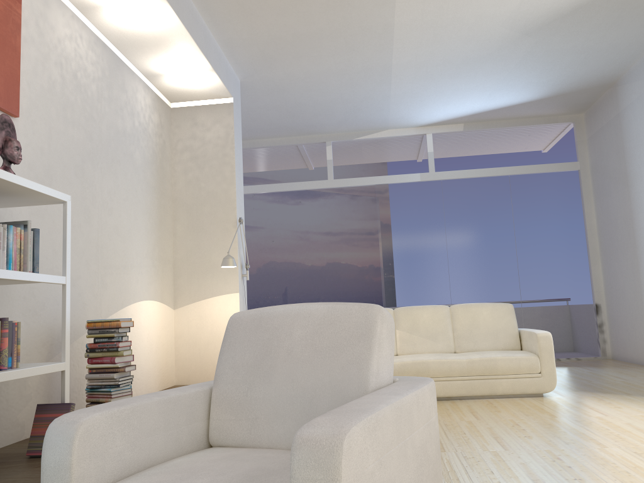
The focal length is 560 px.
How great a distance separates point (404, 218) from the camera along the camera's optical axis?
840 centimetres

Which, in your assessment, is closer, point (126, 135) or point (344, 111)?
point (126, 135)

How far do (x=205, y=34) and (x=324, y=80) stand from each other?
1817mm

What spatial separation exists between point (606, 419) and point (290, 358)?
118 inches

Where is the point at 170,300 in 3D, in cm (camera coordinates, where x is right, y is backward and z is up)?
(-158, -584, -62)

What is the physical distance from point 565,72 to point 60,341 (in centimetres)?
623

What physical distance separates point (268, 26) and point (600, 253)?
5.67 m

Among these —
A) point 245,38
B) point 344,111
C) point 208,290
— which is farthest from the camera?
point 344,111

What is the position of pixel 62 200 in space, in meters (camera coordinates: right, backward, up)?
(-1.44, -3.09, 0.23)

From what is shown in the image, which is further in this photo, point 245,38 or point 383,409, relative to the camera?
point 245,38

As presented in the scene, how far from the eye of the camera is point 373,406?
1416mm

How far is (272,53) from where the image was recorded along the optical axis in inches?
232

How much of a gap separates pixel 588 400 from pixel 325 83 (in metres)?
4.42

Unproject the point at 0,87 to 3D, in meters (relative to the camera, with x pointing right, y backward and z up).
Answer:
(-1.88, -3.27, 0.90)

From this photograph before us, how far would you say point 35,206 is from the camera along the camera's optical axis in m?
3.60

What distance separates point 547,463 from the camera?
2862 mm

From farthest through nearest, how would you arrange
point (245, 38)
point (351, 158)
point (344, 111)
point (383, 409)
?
point (351, 158) > point (344, 111) > point (245, 38) > point (383, 409)

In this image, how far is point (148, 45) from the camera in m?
4.91

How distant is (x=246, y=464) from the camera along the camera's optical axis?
162 cm

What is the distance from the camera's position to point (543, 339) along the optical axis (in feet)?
16.3

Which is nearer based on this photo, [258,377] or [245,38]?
[258,377]

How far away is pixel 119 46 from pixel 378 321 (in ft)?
13.5

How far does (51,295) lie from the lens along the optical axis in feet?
12.2
